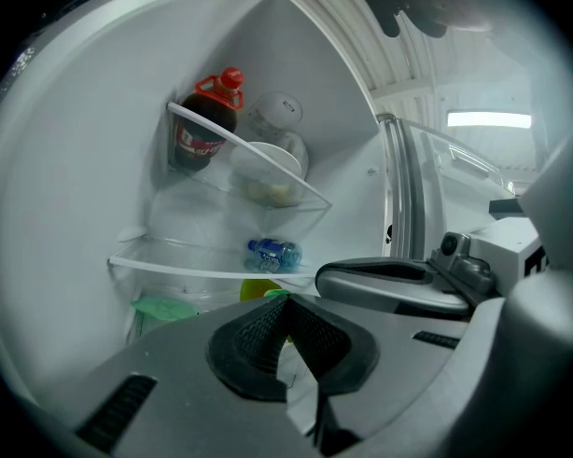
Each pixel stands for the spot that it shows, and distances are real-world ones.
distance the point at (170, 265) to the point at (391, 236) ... 23.0 in.
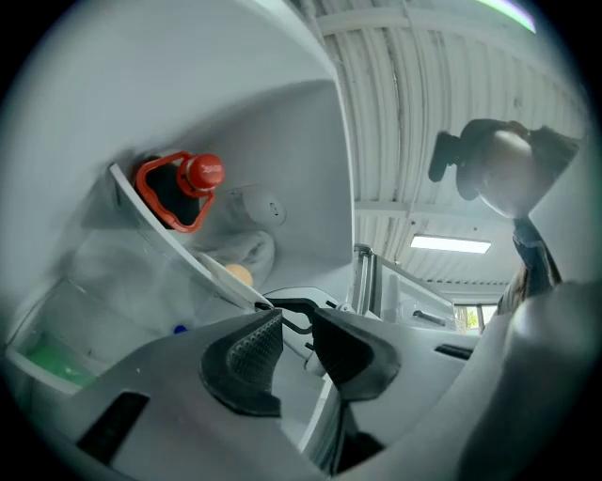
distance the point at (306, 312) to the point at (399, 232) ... 85.8 in.
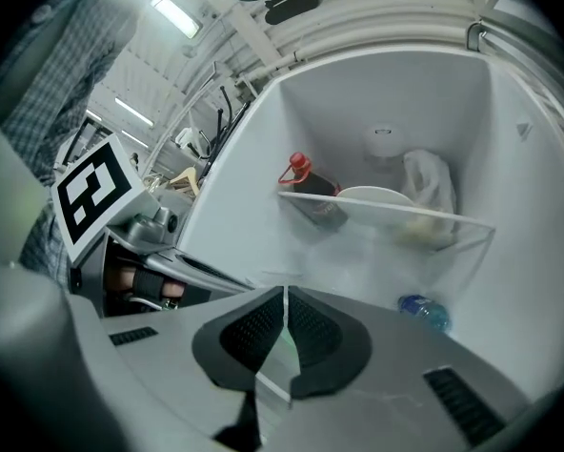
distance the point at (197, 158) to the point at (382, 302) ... 50.9 in.
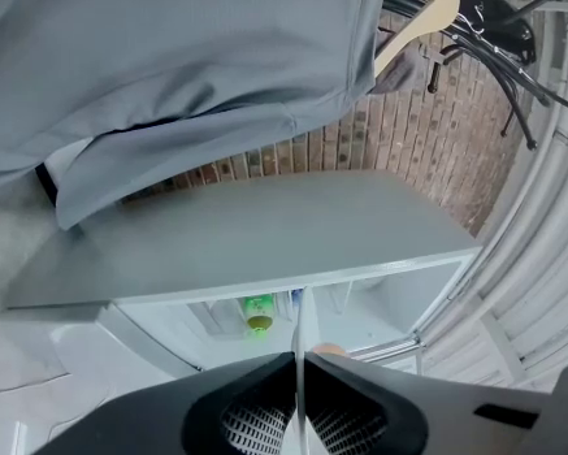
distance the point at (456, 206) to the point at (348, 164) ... 31.5 in.
